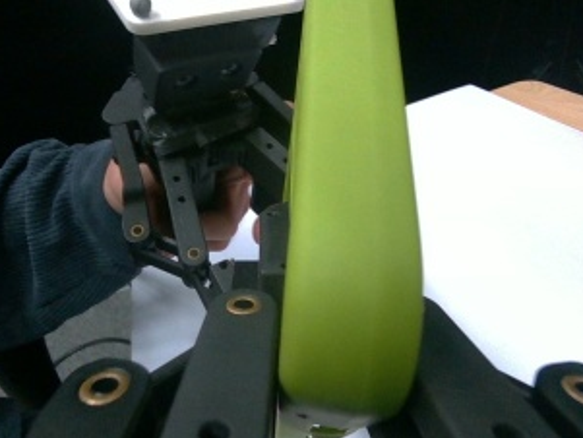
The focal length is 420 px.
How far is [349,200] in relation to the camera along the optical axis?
6.1cm

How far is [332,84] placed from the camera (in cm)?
7.1

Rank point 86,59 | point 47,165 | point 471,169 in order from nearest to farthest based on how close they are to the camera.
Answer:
1. point 47,165
2. point 471,169
3. point 86,59

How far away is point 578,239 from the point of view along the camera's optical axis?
0.353 metres

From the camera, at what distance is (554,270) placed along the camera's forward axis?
1.093 ft

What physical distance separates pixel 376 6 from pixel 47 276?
0.235 metres

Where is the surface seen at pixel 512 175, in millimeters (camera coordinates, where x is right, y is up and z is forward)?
(218, 44, 434)

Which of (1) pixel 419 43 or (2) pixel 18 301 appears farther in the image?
(1) pixel 419 43

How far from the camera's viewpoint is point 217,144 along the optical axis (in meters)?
0.184

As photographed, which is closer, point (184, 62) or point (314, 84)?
point (314, 84)

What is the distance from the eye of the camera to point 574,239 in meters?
0.354

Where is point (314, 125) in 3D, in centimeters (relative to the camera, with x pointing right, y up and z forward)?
(0.4, 1.5, 6.7)

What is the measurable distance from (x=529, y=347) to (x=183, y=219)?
0.251 meters

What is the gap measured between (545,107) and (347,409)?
0.614 metres

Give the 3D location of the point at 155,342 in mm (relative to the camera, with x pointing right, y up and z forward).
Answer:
(-115, -104, 347)

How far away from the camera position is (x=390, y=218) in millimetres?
61

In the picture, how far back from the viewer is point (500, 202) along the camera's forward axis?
0.406m

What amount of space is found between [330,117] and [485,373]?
0.044 metres

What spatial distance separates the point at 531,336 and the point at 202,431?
30.3 cm

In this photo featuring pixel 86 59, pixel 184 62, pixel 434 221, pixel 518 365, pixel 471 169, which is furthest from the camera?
pixel 86 59

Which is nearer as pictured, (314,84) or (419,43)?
(314,84)

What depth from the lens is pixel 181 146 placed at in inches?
6.71

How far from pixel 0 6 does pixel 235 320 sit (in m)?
0.937
